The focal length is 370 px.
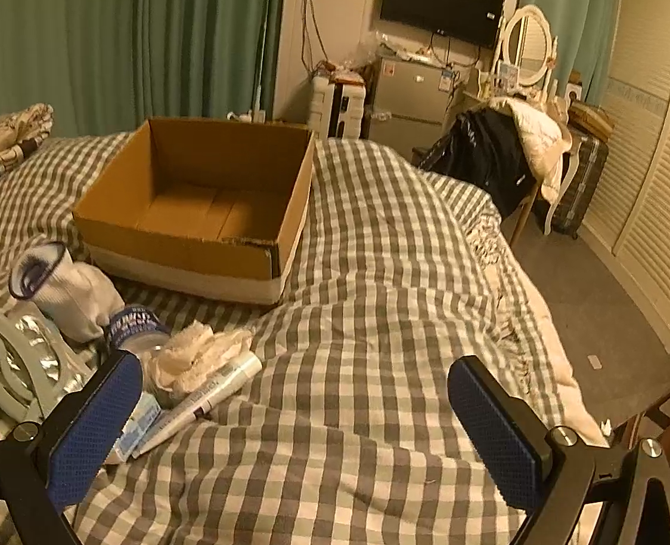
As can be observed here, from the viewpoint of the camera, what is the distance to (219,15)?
1.687 metres

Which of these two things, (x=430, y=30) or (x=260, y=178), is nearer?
(x=260, y=178)

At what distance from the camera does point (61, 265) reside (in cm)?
21.1

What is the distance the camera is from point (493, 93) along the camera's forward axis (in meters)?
1.809

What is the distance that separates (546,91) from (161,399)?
2.570m

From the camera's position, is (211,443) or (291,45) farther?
(291,45)

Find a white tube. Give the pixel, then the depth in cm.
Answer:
(202, 400), 22.4 cm

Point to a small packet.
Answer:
[136,424]

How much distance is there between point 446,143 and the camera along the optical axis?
1.233 meters

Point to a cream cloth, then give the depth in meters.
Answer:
(202,356), 0.249 meters

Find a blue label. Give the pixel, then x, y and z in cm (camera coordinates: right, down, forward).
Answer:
[136, 326], at (-16.3, 4.7, 27.2)

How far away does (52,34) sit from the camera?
92.8 cm

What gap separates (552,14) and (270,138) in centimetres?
239.6

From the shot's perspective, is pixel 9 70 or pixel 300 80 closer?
pixel 9 70

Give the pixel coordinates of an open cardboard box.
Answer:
[184, 248]

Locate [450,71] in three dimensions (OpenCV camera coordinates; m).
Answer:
(0.630, -1.020, 1.641)

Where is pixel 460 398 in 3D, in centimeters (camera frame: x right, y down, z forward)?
(3.8, 3.7, 10.0)

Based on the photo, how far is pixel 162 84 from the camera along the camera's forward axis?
6.261 ft

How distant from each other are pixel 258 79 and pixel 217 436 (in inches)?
88.32

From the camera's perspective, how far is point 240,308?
0.384 metres

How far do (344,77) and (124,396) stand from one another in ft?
6.062

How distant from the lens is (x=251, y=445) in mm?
192
